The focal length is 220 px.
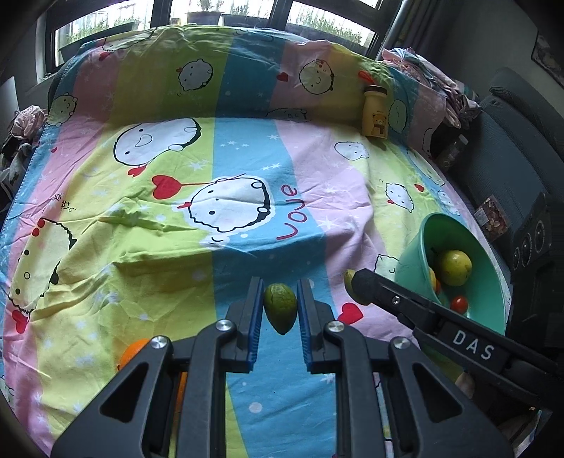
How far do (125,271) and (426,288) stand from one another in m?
0.280

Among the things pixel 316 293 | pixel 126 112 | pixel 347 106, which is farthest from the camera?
pixel 347 106

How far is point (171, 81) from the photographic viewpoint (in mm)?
328

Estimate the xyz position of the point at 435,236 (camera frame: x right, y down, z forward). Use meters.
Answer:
(0.232, 0.009, 0.268)

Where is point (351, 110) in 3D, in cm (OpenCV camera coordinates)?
(17.4, -30.6, 46.9)

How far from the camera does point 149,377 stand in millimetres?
46

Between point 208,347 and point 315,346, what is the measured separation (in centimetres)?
3.9

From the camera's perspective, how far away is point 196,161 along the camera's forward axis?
29.1 cm

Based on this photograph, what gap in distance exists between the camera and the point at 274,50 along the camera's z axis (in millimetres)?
365

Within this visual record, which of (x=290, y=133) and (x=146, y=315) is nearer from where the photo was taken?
(x=146, y=315)

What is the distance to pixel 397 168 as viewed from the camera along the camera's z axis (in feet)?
1.369

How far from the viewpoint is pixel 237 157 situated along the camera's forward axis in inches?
12.46

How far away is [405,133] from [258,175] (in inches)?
22.31

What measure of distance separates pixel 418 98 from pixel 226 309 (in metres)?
0.753

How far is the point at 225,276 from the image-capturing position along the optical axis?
195 millimetres

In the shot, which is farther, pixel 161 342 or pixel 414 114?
pixel 414 114

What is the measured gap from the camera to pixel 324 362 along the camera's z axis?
0.216 feet

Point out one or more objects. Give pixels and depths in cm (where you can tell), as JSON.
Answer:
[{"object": "bed", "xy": [247, 169], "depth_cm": 29.7}, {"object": "orange", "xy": [132, 352]}]
